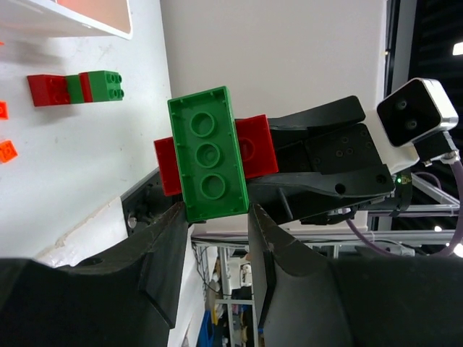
If a vertical line swept across the image from right to left, which would it hit last: the green brick @ <214, 191> or the green lego @ <74, 90>? Answer: the green lego
Sweeping a sheet leftward across the whole view, which ends up covered last: the green brick @ <214, 191> or the green lego @ <74, 90>? Answer: the green lego
